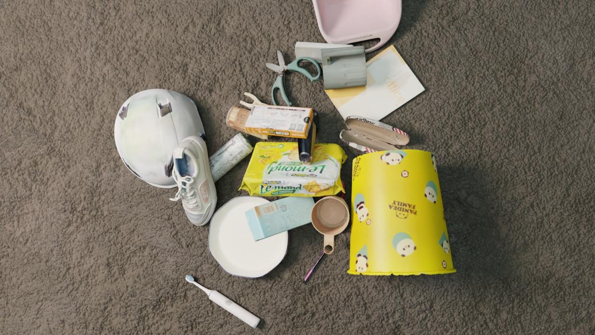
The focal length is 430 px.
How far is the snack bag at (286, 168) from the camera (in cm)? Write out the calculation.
Opposite edges: (239, 188), (344, 191)
True size ≈ 25.4 cm
Apparent size = √((344 - 239)² + (191 - 188)²) = 105 px
Depth = focal length · true size / apparent size = 430 · 25.4 / 105 = 104.0 cm
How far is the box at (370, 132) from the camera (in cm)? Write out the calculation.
Opposite edges: (344, 122), (408, 143)
True size ≈ 16.2 cm
Apparent size = √((408 - 344)² + (143 - 122)²) = 67 px
Depth = focal length · true size / apparent size = 430 · 16.2 / 67 = 104.0 cm
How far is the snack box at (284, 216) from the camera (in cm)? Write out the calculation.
Opposite edges: (248, 226), (314, 204)
True size ≈ 16.4 cm
Apparent size = √((314 - 248)² + (226 - 204)²) = 70 px
Depth = focal length · true size / apparent size = 430 · 16.4 / 70 = 100.7 cm
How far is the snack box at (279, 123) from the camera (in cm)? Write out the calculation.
Opposite edges: (247, 118), (311, 123)
True size ≈ 15.2 cm
Apparent size = √((311 - 247)² + (123 - 118)²) = 64 px
Depth = focal length · true size / apparent size = 430 · 15.2 / 64 = 102.1 cm
